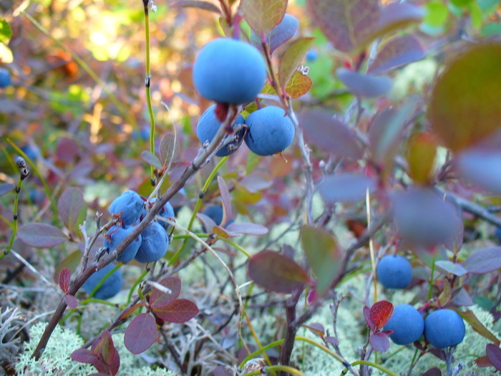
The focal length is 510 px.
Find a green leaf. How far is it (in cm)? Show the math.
Location: (320, 256)
Opposite edges: (314, 227), (328, 289)
Size in the image = sqrt((328 - 314)^2 + (289 - 227)^2) = 64 px
Actual size: about 1.0 cm
Depth = focal length * actual size / size in the image = 510 * 1.0 / 64 = 8.0 cm
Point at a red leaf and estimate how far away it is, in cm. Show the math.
Location: (276, 272)
Opposite edges: (248, 263), (307, 281)
Size in the image = sqrt((307 - 248)^2 + (281 - 263)^2) = 62 px
Actual size: about 1.1 cm
Depth = focal length * actual size / size in the image = 510 * 1.1 / 62 = 9.0 cm
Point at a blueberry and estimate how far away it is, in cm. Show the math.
Location: (229, 71)
Opposite edges: (193, 67), (265, 76)
Size in the image = sqrt((265 - 193)^2 + (76 - 67)^2) = 73 px
Actual size: about 1.2 cm
Depth = focal length * actual size / size in the image = 510 * 1.2 / 73 = 8.4 cm
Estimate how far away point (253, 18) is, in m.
0.093
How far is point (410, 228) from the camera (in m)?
0.066
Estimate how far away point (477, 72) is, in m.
0.068
